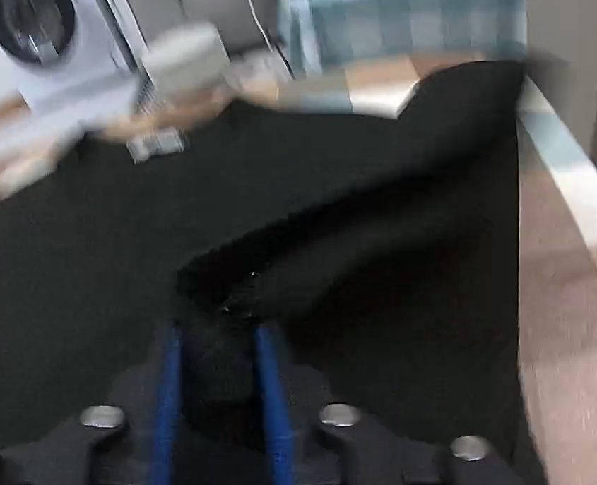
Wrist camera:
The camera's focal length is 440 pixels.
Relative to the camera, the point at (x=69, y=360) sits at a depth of 9in.
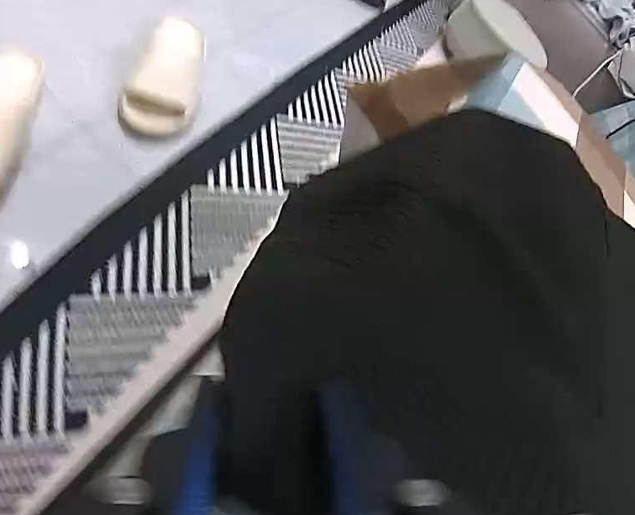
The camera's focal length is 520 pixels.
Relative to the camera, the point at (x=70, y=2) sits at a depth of 30in.
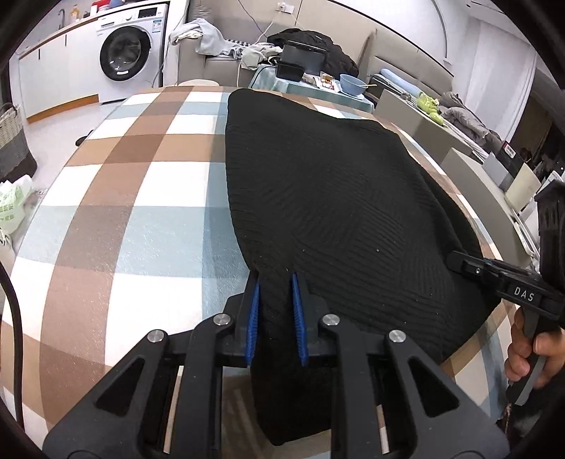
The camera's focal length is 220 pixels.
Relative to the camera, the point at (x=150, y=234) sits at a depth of 6in.
